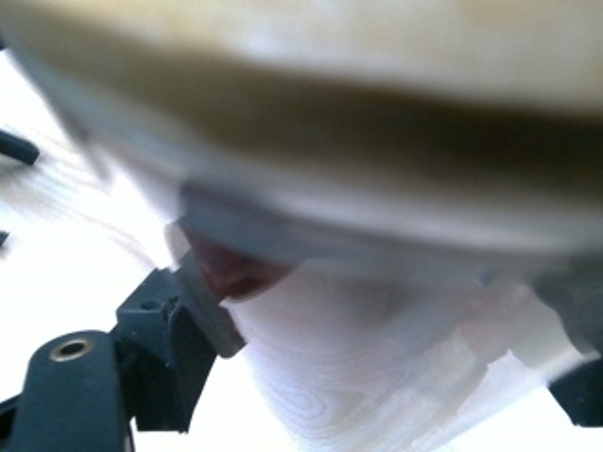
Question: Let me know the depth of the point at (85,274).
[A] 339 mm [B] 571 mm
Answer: [A]

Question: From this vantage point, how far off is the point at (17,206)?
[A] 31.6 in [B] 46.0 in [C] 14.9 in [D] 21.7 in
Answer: [C]

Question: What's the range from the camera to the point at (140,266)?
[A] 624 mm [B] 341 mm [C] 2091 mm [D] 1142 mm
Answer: [B]

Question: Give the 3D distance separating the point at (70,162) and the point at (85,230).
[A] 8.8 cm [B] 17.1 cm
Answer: [A]

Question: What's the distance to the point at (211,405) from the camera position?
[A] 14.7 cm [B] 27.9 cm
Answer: [B]

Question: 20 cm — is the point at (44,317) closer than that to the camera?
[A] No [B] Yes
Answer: [A]

